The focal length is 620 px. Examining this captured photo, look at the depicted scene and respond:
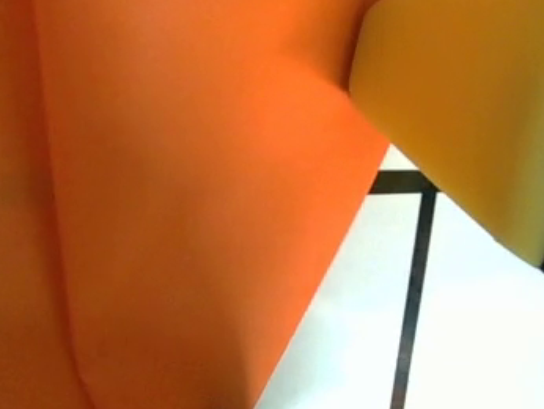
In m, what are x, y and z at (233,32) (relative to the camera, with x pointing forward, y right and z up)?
(0.081, -0.005, 0.022)

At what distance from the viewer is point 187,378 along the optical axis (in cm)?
8.9

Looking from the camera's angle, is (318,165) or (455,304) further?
(455,304)

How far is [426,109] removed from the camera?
0.077 metres

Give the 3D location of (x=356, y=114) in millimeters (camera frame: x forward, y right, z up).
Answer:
(96, 13, 14)

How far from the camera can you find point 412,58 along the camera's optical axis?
3.14 inches

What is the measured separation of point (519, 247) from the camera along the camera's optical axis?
2.61 inches

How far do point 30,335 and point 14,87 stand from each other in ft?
0.099

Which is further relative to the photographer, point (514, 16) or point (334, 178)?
point (334, 178)

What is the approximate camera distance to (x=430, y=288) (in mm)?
116

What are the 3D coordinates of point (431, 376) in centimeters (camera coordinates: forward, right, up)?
(12.2, 3.1, -3.3)

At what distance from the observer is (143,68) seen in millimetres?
75

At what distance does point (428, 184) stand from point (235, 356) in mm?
45

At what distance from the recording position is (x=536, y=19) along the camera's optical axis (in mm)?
63

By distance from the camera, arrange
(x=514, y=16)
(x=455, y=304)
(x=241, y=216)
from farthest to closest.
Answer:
(x=455, y=304), (x=241, y=216), (x=514, y=16)

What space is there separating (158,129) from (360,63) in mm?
32

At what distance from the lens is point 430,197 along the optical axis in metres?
0.111

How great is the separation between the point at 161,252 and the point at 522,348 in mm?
93

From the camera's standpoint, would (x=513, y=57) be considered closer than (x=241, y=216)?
Yes

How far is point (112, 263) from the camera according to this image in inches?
3.10

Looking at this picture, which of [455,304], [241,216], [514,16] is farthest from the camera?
[455,304]

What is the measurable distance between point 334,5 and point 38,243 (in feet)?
0.169
